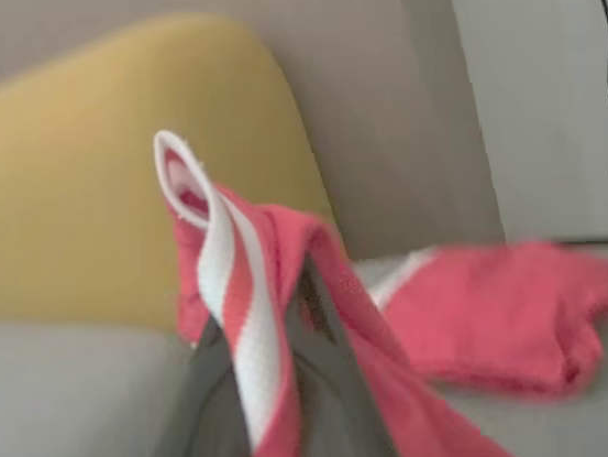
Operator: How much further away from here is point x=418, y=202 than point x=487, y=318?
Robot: Approx. 491 mm.
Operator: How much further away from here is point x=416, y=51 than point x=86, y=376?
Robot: Approx. 138 mm.
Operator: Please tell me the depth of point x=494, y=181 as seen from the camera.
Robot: Approx. 1061 mm.
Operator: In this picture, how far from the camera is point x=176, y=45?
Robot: Approx. 644 mm.
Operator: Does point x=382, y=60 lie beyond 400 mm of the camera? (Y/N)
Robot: Y.
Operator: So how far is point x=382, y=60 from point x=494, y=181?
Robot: Approx. 415 mm.
